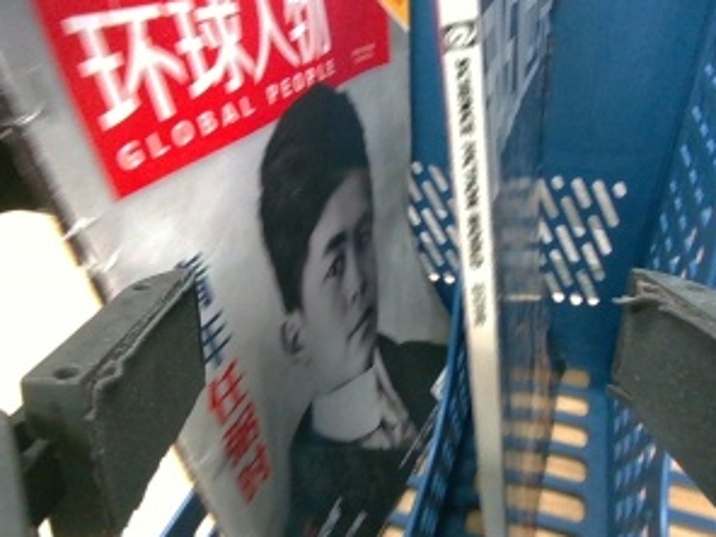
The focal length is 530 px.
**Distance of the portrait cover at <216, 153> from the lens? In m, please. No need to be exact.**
The camera is 0.16 meters from the portrait cover at <216, 153>.

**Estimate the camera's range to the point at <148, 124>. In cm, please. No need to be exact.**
Estimated at 14 centimeters.

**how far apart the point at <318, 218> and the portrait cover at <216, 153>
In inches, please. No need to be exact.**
3 inches

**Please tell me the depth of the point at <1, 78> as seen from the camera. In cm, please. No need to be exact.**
The camera is 11 centimeters from the point at <1, 78>.

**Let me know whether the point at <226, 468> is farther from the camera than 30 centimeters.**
no

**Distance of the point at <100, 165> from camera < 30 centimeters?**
yes

